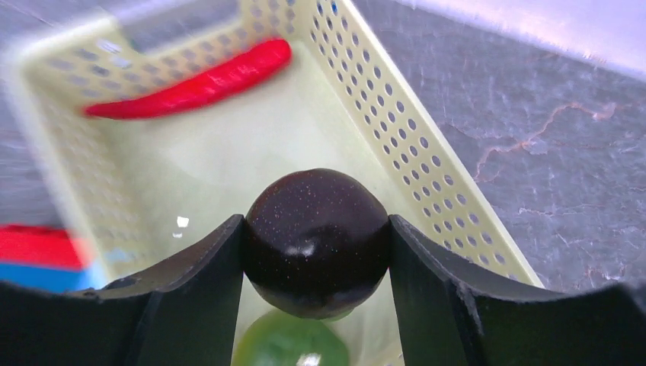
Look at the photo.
1. What is the direct line distance between the food at 315,253 and the green pepper at 286,339? Use a full sentence.
The straight-line distance between the food at 315,253 and the green pepper at 286,339 is 10.5 centimetres.
2. In the real world, how wide is the food at 315,253? Use a full sentence.
A gripper closing on the food at 315,253 needs an opening of about 5.7 centimetres.
